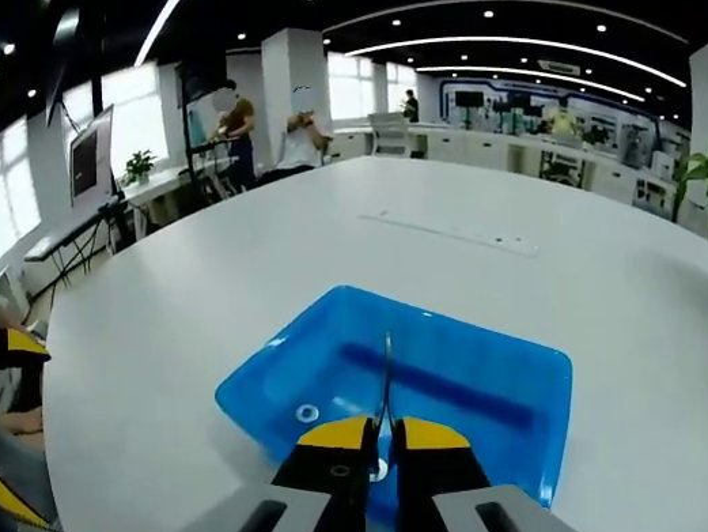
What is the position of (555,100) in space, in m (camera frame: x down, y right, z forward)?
(-3.120, 3.562, 3.635)

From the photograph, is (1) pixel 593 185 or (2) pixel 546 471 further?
(1) pixel 593 185

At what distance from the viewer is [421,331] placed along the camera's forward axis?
0.18m

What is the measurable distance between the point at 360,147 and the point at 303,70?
1474 mm

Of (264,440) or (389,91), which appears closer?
(264,440)

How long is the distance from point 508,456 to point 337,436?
0.12m

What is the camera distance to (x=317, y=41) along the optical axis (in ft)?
9.76

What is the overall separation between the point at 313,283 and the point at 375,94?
5855mm

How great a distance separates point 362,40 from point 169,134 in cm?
332.8

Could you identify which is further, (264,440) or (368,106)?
(368,106)

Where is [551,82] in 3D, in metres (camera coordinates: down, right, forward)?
(-3.508, 3.531, 3.576)

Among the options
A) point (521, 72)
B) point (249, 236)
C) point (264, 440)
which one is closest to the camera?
point (264, 440)

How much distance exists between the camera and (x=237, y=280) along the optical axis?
0.34 m

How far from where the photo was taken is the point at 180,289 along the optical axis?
33.2 centimetres

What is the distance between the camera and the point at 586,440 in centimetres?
11.6

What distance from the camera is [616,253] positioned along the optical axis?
31.6cm

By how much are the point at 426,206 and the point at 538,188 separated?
1.266 ft

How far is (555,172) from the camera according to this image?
3.22 metres

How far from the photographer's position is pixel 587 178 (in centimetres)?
175.8

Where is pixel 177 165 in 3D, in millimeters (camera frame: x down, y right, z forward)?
(-1497, -2657, 3508)

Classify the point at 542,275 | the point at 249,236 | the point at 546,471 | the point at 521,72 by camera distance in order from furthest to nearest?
the point at 521,72 → the point at 249,236 → the point at 542,275 → the point at 546,471

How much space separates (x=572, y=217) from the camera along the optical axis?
44.9 centimetres

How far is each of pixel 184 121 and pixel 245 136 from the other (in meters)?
0.79
